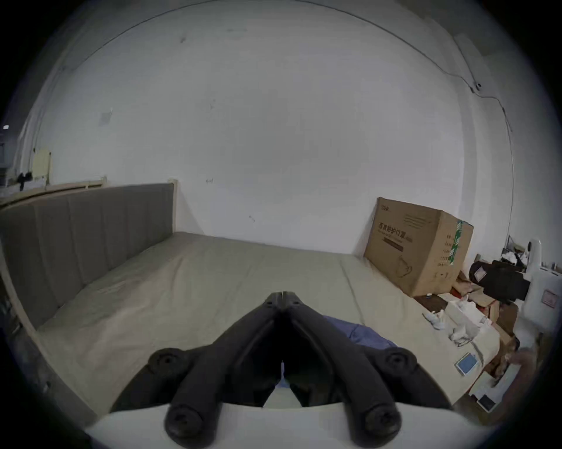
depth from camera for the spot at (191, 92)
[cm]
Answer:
86.9
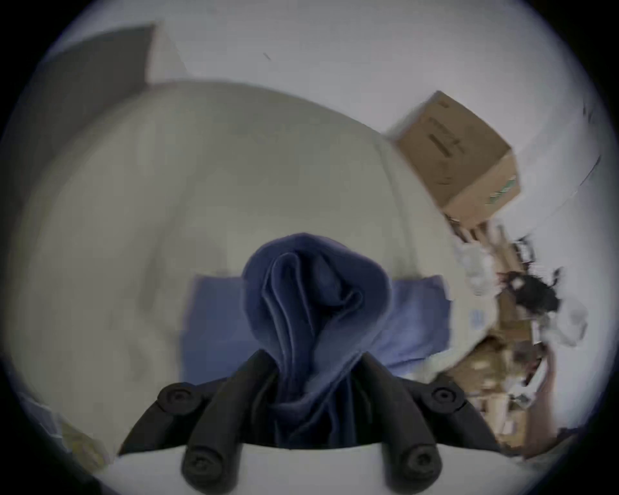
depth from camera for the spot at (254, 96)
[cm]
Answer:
52.3
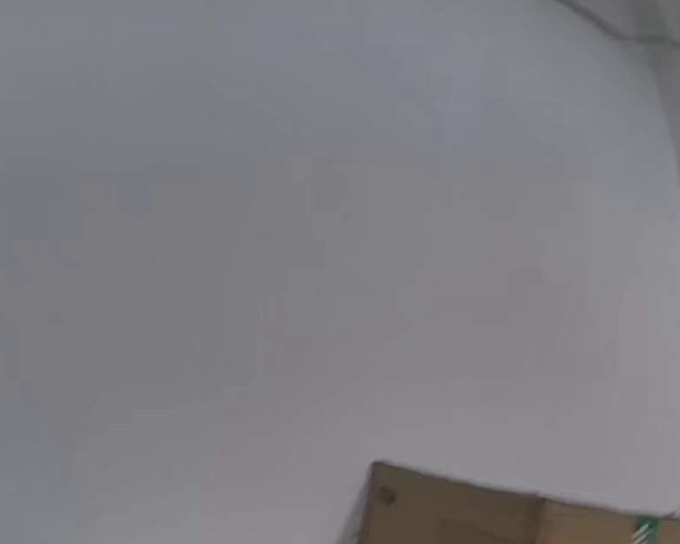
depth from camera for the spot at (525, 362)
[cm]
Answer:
138.8
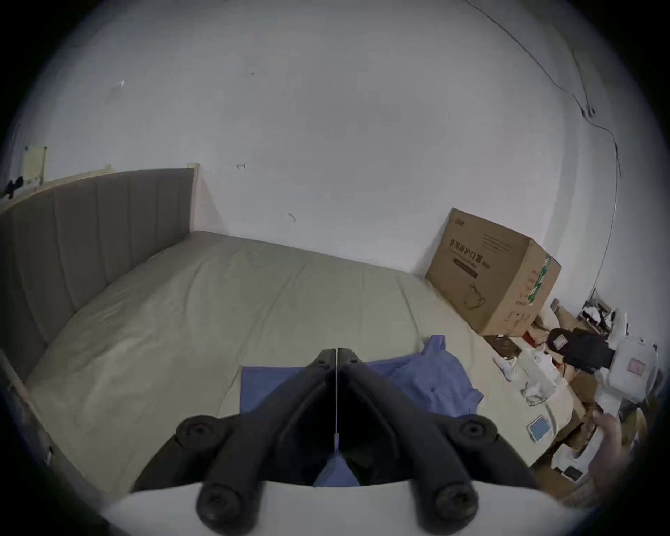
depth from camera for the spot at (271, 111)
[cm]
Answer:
76.9
